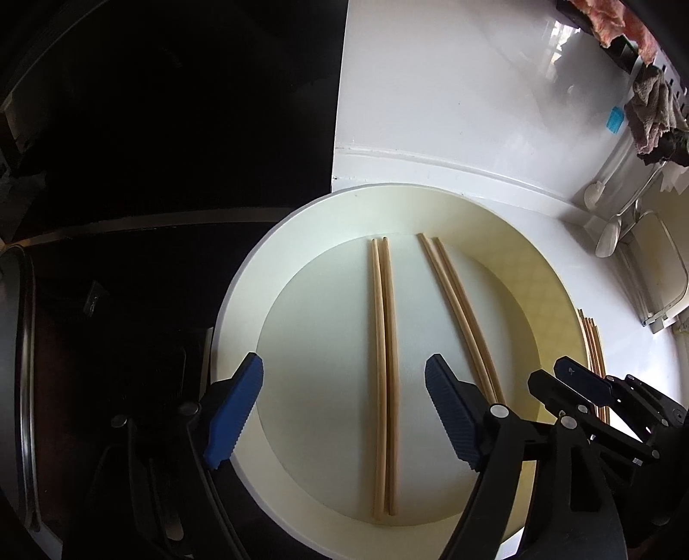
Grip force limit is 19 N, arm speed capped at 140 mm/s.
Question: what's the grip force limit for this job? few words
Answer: 19 N

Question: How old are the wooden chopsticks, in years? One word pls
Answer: Unknown

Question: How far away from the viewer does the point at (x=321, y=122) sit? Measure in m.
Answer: 0.193

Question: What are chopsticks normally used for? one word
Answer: Eating

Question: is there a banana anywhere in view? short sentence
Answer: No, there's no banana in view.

